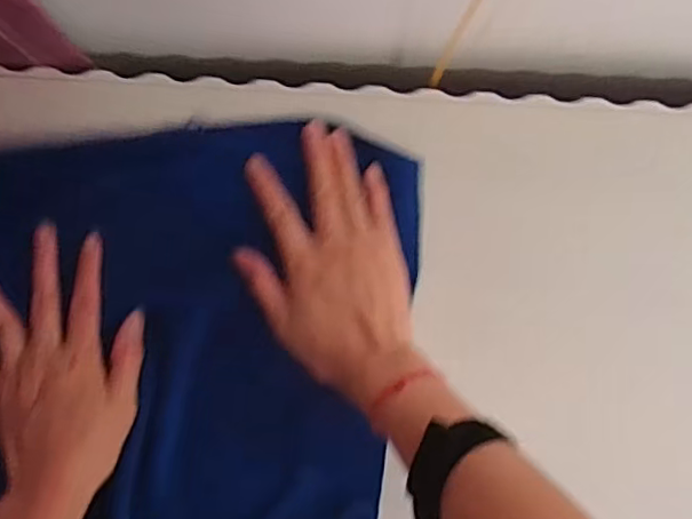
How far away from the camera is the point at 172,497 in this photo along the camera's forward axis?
1.482 feet

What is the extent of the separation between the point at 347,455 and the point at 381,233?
0.152 m

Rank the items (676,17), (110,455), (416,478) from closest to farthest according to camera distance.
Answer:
(416,478) → (110,455) → (676,17)

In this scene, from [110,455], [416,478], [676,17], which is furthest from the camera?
[676,17]

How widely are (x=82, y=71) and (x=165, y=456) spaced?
0.905ft

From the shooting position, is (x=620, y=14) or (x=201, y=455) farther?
(x=620, y=14)

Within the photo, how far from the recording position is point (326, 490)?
462 millimetres

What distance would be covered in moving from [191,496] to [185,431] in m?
0.043

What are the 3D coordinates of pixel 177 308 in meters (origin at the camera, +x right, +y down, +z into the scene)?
(-0.116, 0.033, 0.463)

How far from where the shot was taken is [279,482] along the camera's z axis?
461mm

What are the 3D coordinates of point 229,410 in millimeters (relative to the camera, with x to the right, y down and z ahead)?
(-80, 103, 465)

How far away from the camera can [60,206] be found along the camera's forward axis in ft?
1.513

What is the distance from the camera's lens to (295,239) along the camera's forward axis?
1.498 feet

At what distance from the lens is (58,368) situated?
1.434 feet

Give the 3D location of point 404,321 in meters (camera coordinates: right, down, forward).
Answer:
(0.038, 0.042, 0.455)

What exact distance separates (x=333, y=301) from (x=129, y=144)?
18.1 cm

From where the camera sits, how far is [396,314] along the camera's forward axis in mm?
452

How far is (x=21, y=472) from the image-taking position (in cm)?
40.9

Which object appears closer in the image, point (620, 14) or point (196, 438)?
point (196, 438)

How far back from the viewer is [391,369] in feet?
1.387

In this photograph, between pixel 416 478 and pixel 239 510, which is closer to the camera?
pixel 416 478

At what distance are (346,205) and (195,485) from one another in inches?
8.40
